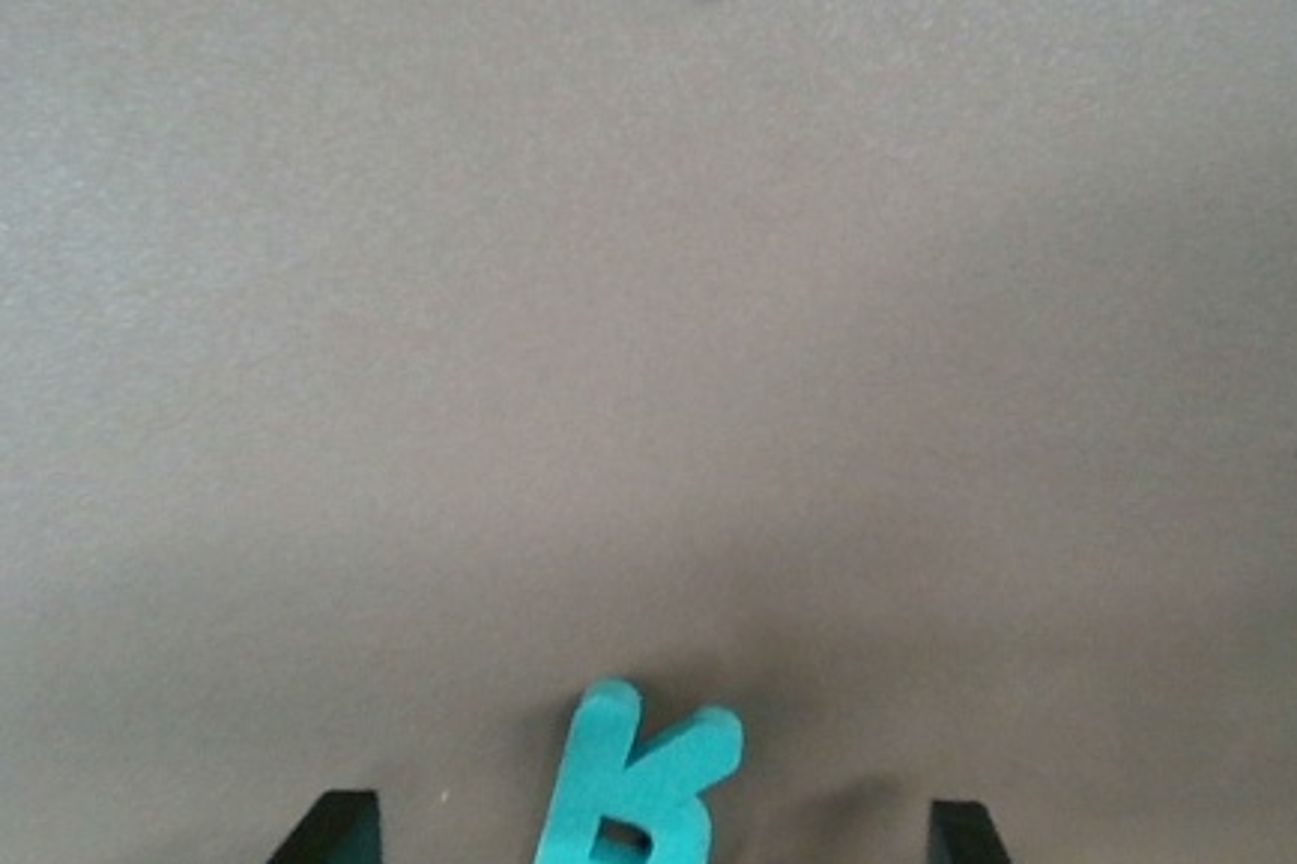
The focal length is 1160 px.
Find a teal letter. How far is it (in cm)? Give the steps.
Pixel: (629, 805)
Edges: (557, 780), (710, 823)
Apparent size = √((710 − 557)² + (823 − 780)²) = 159 px
Actual size ≈ 2.3 cm
Distance from the camera = focal length × actual size ÷ apparent size = 1160 × 2.3 ÷ 159 = 16.8 cm
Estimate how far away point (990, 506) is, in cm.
17.0
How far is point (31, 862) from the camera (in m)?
0.19
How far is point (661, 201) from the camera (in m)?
0.16
